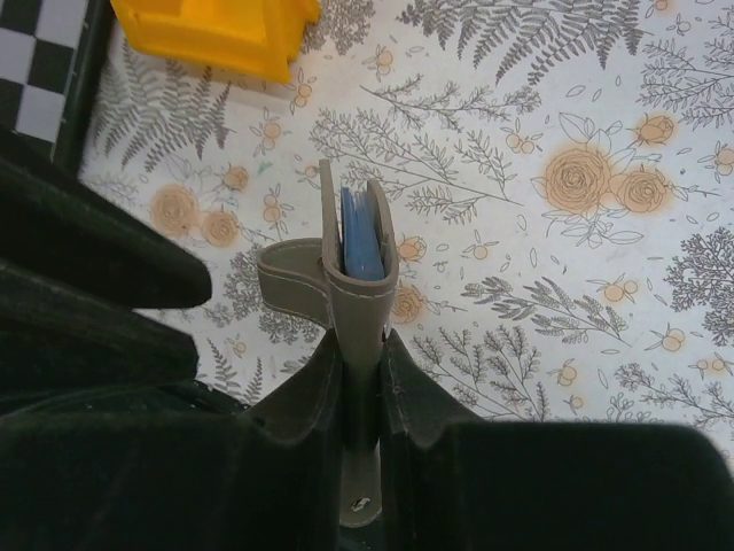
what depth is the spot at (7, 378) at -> ~90 mm
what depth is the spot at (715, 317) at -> ~282 mm
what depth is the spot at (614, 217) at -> ~290 mm
